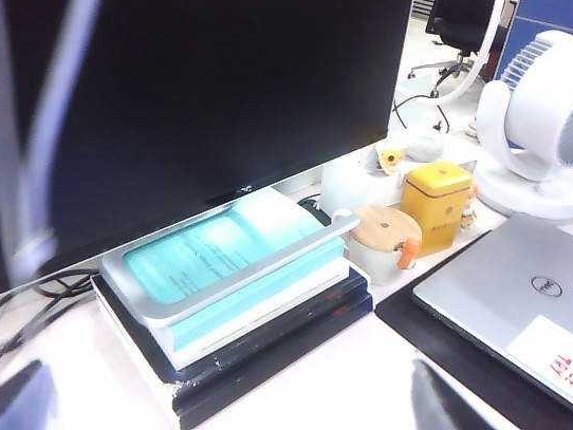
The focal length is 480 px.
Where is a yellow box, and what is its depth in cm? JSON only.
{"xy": [438, 186], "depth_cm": 69.2}
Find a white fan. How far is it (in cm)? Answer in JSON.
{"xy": [543, 105], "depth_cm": 76.6}
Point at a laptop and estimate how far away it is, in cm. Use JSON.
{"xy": [522, 293], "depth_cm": 66.5}
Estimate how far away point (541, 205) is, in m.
0.842
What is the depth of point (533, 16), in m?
2.565
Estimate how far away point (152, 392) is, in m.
0.527
